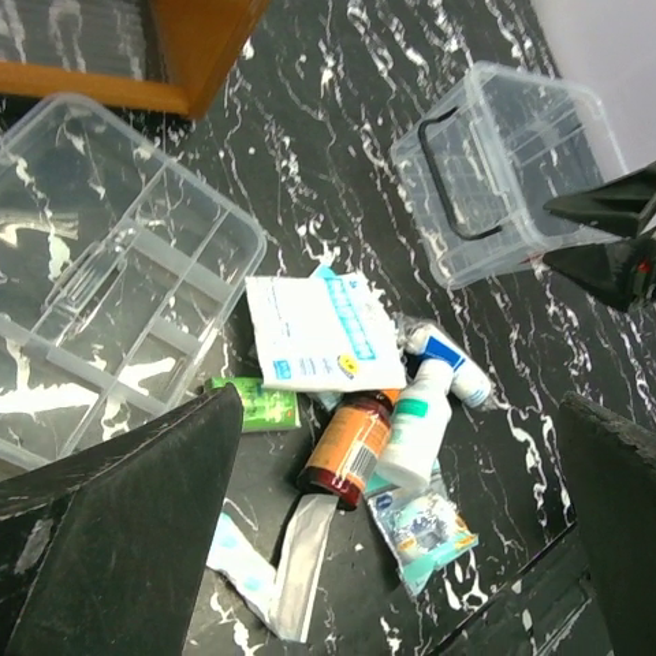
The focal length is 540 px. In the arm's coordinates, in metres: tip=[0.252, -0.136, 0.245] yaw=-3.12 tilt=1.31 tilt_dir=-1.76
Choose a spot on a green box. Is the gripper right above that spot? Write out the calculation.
Green box: pixel (269, 409)
Where the gripper would land: (155, 470)
Offset right in the image: about 0.060 m
Offset up in the image: about 0.043 m
Image right, in the arm's axes = (cos(yaw), sin(yaw)) = (cos(-3.12), sin(-3.12)) = (-1.000, -0.022)
Image up, in the arm's axes = (-sin(yaw), cos(yaw)) = (0.022, -1.000)
Move = offset right * image right + offset up * image up = 0.060 * (-1.000, -0.022) + 0.043 * (0.022, -1.000) = (-0.059, -0.044) m
New position = tip + move = (0.252, -0.136) + (-0.059, -0.044) = (0.193, -0.180) m
Length of the move = sqrt((-0.059)^2 + (-0.044)^2) = 0.074 m
Lined up (within 0.02 m)? 0.074 >= 0.02, so no
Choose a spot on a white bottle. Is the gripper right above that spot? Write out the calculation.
White bottle: pixel (421, 413)
Where the gripper would land: (155, 470)
Offset right in the image: about 0.171 m
Offset up in the image: about 0.052 m
Image right, in the arm's axes = (cos(yaw), sin(yaw)) = (cos(-3.12), sin(-3.12)) = (-1.000, -0.022)
Image up, in the arm's axes = (-sin(yaw), cos(yaw)) = (0.022, -1.000)
Move = offset right * image right + offset up * image up = 0.171 * (-1.000, -0.022) + 0.052 * (0.022, -1.000) = (-0.170, -0.056) m
New position = tip + move = (0.252, -0.136) + (-0.170, -0.056) = (0.082, -0.192) m
Length of the move = sqrt((-0.170)^2 + (-0.056)^2) = 0.179 m
Lined up (within 0.02 m)? 0.179 >= 0.02, so no
